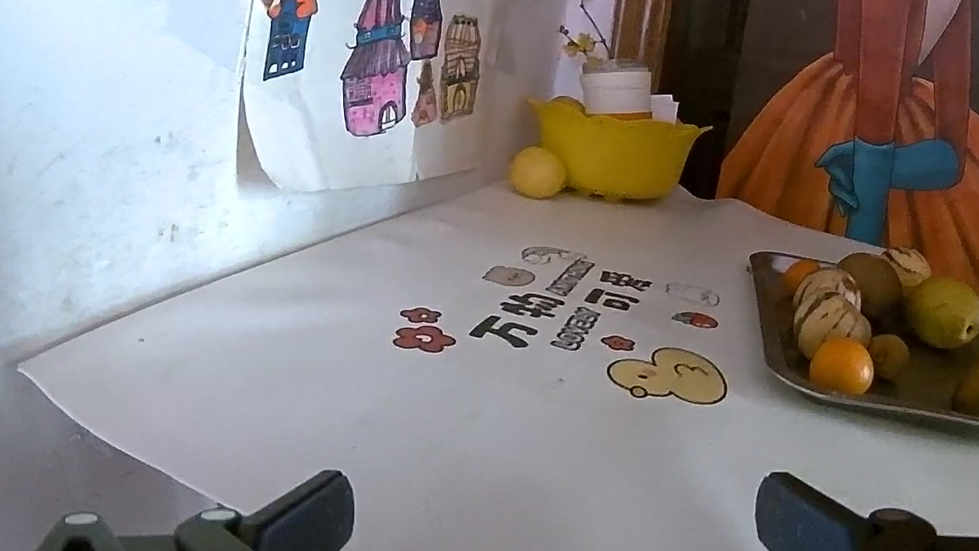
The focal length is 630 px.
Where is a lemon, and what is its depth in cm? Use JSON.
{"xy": [537, 173], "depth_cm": 65.9}
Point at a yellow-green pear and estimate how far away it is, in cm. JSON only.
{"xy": [946, 311], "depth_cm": 38.6}
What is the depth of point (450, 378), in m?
0.281
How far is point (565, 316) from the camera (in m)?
0.372
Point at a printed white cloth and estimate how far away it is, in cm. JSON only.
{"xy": [549, 330], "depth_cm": 34.9}
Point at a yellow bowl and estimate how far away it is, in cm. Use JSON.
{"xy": [612, 151], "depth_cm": 66.8}
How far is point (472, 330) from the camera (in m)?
0.333
